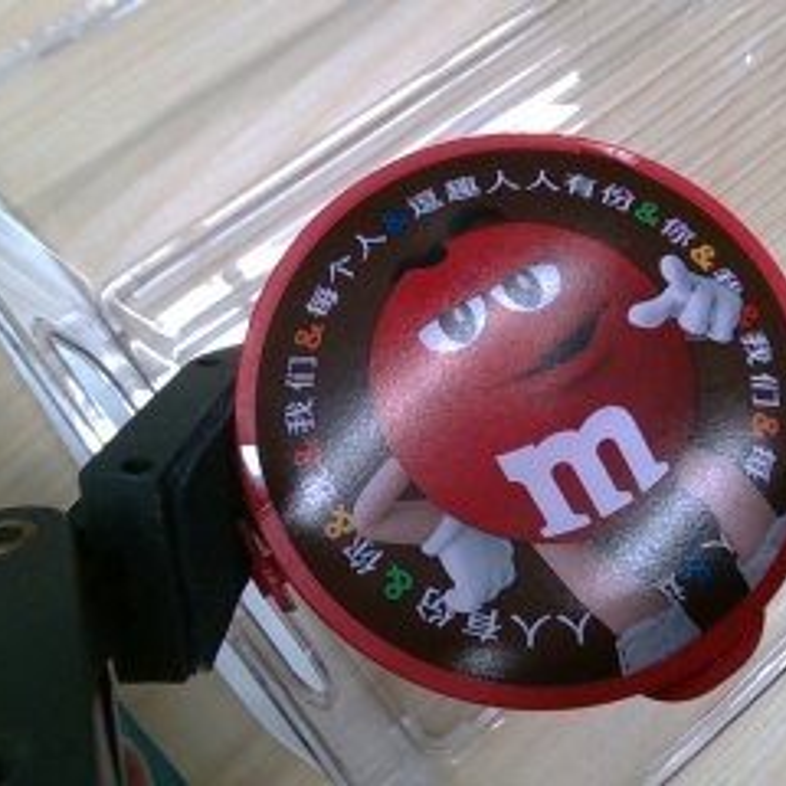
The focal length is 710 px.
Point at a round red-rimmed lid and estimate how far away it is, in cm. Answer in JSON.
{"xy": [528, 417], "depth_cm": 8.3}
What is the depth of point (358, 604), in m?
0.077
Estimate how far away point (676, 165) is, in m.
0.214
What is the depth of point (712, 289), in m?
0.087
